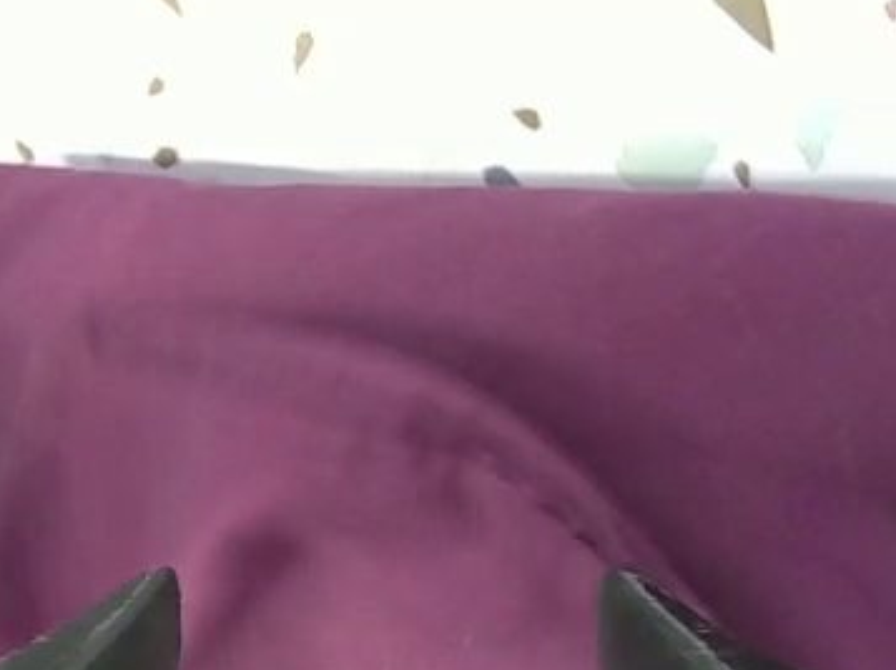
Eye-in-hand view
Operator: from the fingertips, is the cloth at 390,415 under 15 centimeters away
Format: JSON
Robot: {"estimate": true}
